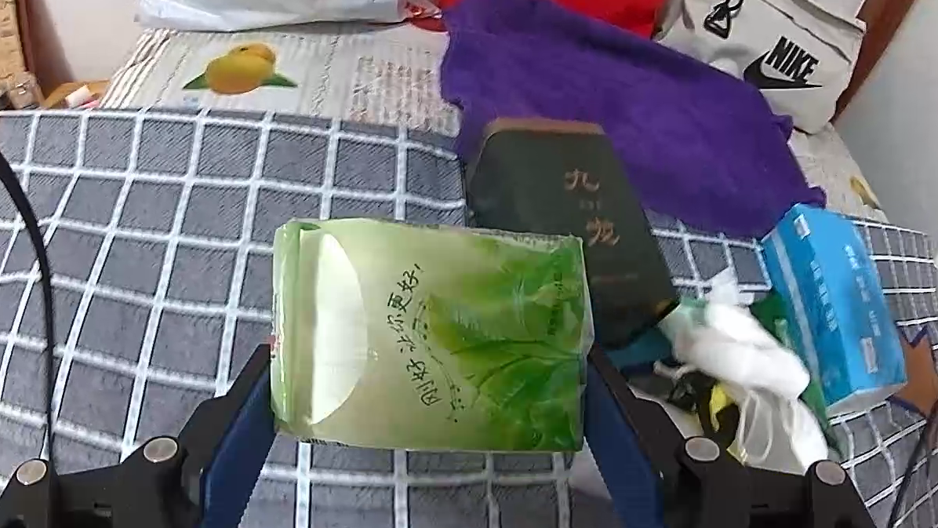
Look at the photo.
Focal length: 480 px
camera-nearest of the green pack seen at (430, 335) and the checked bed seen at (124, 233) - the green pack
